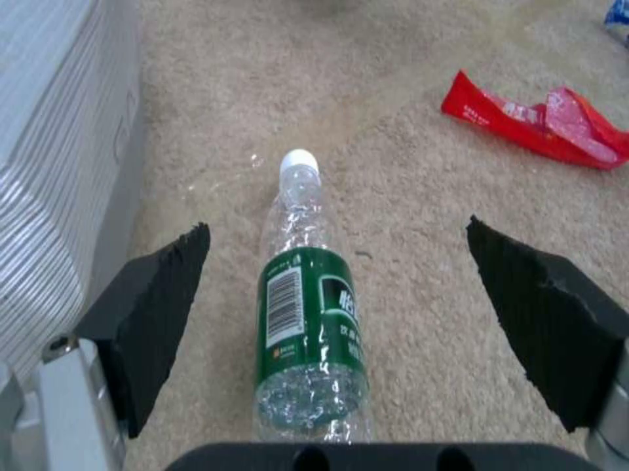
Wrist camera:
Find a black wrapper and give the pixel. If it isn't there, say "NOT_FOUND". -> NOT_FOUND
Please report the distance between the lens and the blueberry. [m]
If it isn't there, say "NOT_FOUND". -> NOT_FOUND
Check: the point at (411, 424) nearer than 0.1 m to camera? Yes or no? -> No
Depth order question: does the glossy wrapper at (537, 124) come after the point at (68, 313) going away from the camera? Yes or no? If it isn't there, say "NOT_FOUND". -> Yes
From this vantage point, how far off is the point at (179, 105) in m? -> 0.32 m
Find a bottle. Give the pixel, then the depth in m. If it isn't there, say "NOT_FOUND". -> (307, 314), 0.16 m
